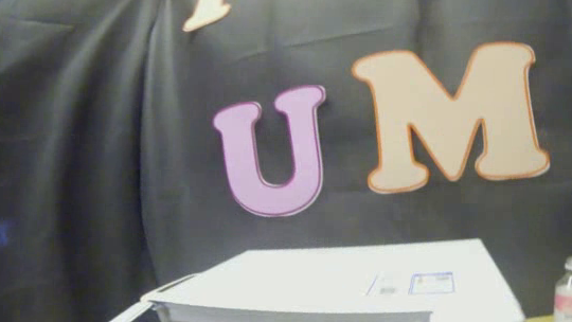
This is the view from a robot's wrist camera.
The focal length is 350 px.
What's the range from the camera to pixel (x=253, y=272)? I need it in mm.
467
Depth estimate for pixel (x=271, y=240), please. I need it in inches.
30.5
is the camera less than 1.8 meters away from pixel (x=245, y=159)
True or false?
True
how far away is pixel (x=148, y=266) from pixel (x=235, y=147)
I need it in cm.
50.6
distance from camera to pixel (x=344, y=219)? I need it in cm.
69.0
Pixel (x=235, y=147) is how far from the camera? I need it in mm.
835
